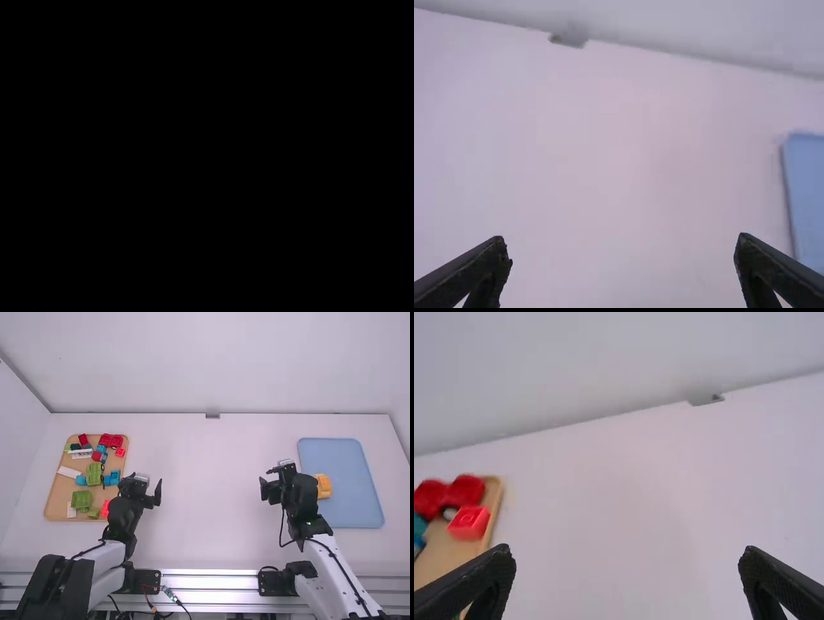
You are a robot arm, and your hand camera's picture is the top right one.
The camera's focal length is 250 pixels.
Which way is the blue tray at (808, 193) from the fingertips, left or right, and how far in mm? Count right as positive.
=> 220
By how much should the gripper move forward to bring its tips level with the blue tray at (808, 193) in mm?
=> 175
